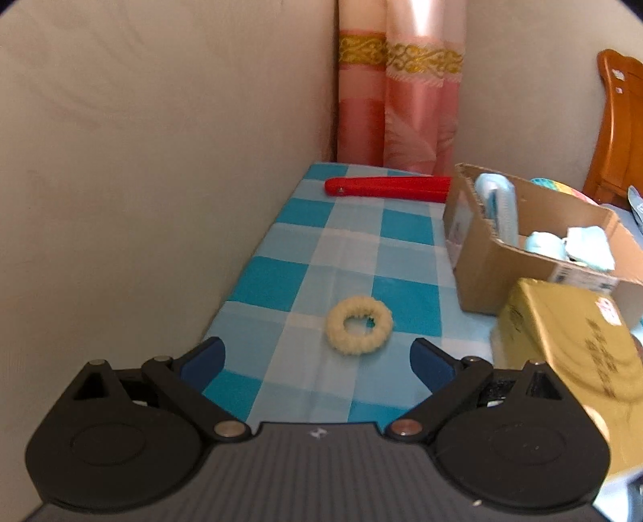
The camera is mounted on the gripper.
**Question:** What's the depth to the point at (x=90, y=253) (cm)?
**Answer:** 9.7 cm

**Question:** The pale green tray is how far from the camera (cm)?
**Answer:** not in the image

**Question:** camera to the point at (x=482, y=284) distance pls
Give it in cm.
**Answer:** 18.9 cm

